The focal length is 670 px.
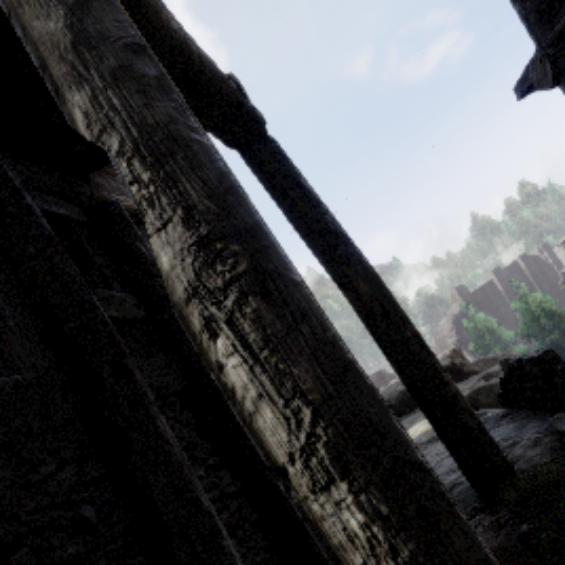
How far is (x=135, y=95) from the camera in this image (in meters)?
2.59

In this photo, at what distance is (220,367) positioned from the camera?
241 cm

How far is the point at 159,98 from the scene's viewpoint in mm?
2608

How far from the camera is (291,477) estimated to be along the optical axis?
7.58 ft

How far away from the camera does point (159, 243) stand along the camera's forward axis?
247 centimetres

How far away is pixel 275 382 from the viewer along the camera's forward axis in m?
2.29

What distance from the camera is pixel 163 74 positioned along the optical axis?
272 centimetres

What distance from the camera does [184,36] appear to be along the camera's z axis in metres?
5.08

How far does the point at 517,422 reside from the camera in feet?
33.4
